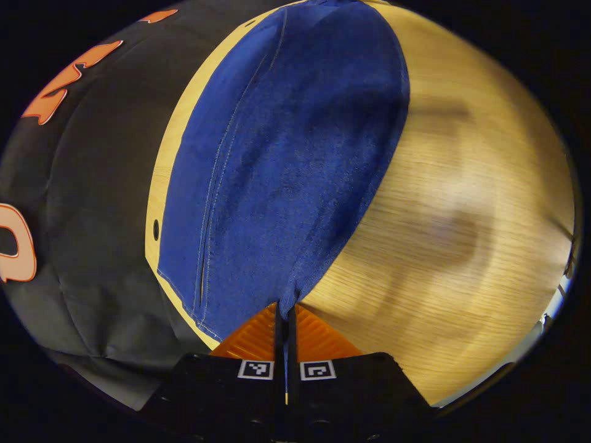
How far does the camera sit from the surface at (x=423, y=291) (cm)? 10.3
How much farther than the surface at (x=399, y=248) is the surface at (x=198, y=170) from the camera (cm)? 14.4
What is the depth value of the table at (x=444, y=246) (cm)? 9.7
